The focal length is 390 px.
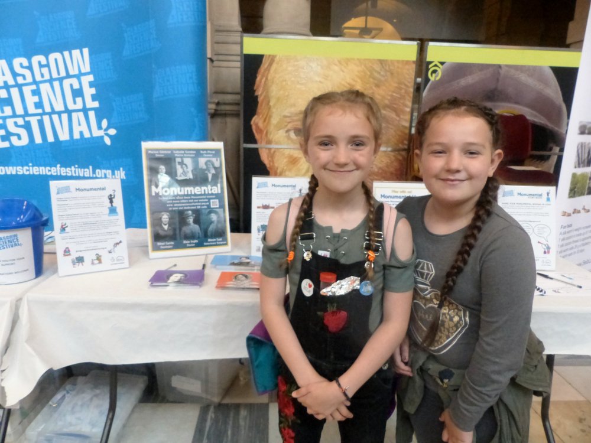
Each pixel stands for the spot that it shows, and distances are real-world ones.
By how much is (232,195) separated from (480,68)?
6.20ft

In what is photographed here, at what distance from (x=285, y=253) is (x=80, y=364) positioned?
166 centimetres

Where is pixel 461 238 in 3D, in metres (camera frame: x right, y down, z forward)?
(0.39, 0.04, 0.90)

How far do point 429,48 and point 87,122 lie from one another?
6.09ft

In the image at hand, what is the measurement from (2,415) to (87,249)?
2.33ft

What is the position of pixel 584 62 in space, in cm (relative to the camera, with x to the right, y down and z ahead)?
(163, -90, 218)

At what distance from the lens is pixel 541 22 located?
17.2ft

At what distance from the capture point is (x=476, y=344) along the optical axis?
34.8 inches

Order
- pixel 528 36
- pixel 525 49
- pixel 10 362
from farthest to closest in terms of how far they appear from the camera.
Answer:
pixel 528 36 → pixel 525 49 → pixel 10 362

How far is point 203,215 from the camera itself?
5.11 ft

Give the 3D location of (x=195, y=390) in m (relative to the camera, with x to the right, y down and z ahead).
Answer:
(-0.49, 0.83, 1.90)

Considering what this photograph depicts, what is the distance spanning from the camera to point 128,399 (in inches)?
71.2

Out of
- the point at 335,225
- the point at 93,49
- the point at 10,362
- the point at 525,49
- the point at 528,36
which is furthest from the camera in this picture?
the point at 528,36

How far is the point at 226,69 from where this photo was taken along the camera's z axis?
9.62 ft

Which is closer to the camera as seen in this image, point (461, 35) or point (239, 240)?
point (239, 240)

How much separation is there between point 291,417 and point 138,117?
4.66 feet

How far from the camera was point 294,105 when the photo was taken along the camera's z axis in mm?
2275

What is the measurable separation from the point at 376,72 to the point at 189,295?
66.9 inches

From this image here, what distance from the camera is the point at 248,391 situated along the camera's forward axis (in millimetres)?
2033

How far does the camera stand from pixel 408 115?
91.5 inches

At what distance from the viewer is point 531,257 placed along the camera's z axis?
82 centimetres

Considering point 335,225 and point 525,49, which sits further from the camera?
point 525,49

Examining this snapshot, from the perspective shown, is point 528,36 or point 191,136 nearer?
point 191,136
